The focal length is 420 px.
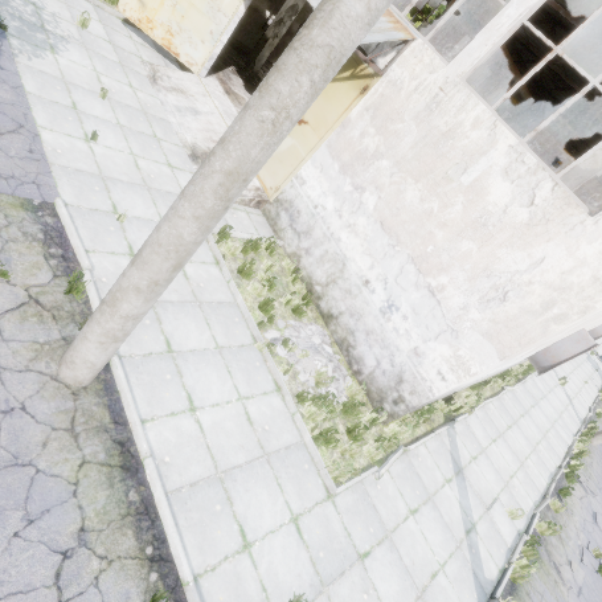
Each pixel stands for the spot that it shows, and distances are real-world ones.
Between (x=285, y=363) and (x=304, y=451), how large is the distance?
182cm

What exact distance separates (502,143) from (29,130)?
28.5 ft

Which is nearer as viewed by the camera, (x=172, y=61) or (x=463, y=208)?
(x=463, y=208)

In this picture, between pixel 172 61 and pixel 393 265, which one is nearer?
pixel 393 265

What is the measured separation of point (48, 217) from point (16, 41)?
520 centimetres

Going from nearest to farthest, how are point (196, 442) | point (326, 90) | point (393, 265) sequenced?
point (196, 442) < point (393, 265) < point (326, 90)

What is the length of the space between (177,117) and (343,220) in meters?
5.66

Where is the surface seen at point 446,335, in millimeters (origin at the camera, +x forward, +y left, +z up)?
(8770, -2891, -701)

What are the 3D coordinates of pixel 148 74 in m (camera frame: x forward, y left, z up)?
(12.17, 4.47, 6.59)

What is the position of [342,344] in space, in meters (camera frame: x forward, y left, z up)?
(10.22, -0.94, -1.05)

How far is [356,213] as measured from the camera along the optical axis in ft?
33.0

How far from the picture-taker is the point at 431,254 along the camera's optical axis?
8.97 meters

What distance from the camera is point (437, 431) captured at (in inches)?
426

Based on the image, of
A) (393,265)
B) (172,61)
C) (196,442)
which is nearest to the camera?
(196,442)

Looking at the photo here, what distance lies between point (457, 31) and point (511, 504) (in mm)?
26804

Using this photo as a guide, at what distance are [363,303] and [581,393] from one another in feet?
73.6

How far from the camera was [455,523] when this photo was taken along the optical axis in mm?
9240

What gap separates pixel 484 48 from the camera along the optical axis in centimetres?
845

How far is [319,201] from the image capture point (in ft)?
35.1

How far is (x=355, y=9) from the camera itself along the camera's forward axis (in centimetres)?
279

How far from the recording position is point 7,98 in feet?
24.6

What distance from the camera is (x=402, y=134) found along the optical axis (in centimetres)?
940

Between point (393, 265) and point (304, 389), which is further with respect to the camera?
point (393, 265)
